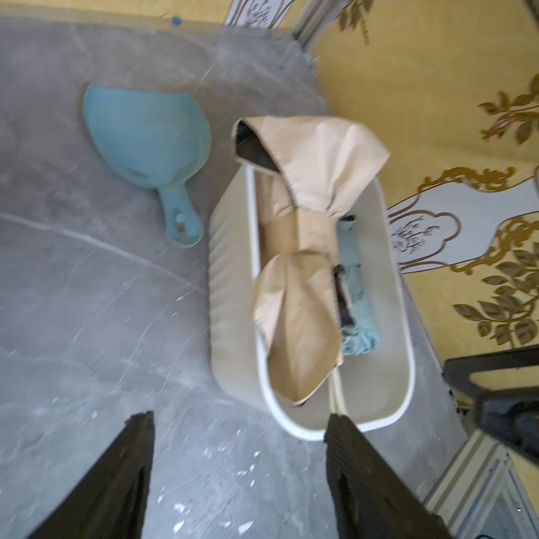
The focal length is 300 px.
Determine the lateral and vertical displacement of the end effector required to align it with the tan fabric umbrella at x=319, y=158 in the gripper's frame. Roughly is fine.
0.07 m right, 0.05 m up

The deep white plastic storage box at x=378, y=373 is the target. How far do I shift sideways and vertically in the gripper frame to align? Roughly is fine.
0.14 m right, 0.13 m down

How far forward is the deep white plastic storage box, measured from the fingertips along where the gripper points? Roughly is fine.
About 0.15 m

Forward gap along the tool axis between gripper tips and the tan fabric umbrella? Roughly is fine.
About 0.18 m

